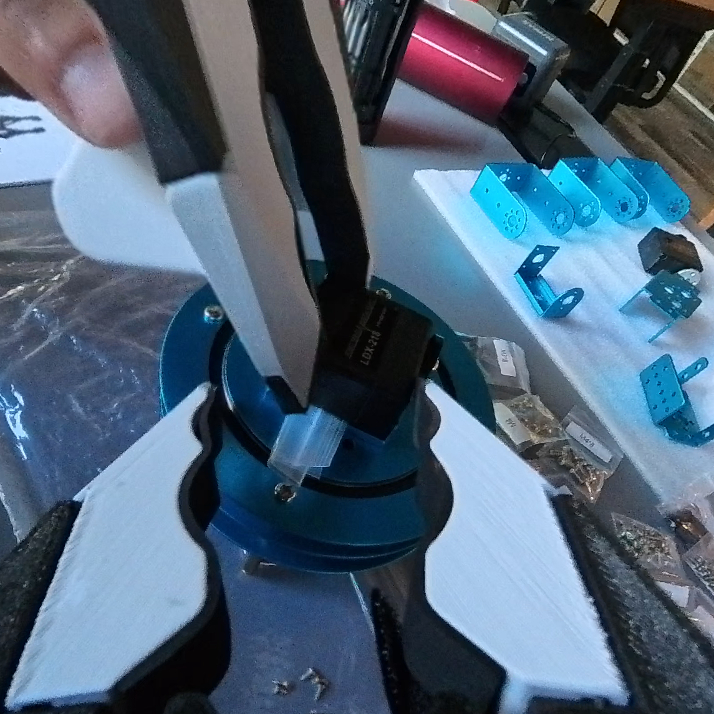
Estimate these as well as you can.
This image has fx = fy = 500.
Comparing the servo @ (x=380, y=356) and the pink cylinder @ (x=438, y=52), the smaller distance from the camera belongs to the servo.
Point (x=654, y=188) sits 54.2 centimeters from the camera.
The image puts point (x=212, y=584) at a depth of 6.9 centimeters.
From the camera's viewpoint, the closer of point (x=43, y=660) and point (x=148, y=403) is point (x=43, y=660).
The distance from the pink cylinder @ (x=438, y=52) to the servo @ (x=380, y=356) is 45.7 centimeters.
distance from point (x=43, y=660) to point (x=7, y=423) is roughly 18.0 centimeters
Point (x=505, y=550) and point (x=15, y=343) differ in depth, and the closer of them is point (x=505, y=550).
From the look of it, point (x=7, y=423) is 20.0 centimeters from the camera.
